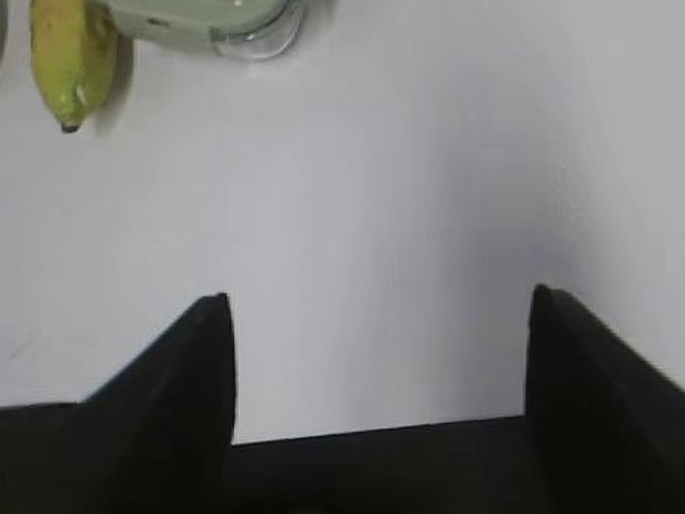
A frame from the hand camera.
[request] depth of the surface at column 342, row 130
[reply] The surface at column 342, row 130 is at a depth of 33.7 centimeters.
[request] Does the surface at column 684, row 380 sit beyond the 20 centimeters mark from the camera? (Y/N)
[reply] Y
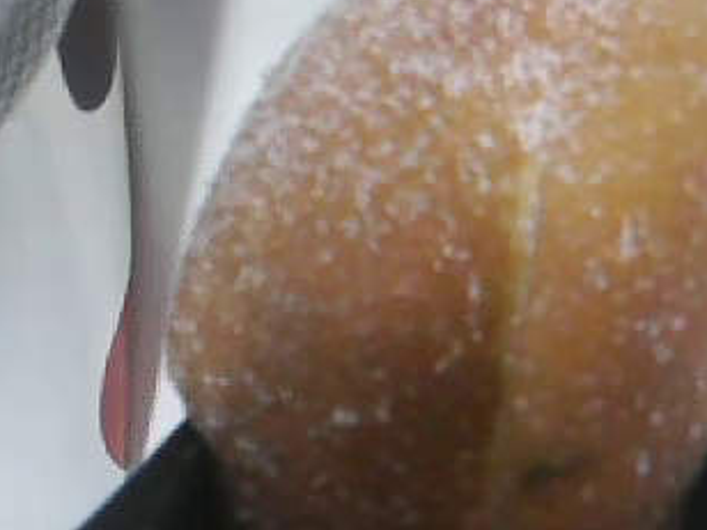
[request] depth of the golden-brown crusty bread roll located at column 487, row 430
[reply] The golden-brown crusty bread roll located at column 487, row 430 is at a depth of 9.4 centimeters.
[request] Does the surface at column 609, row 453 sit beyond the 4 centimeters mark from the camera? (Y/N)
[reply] Y
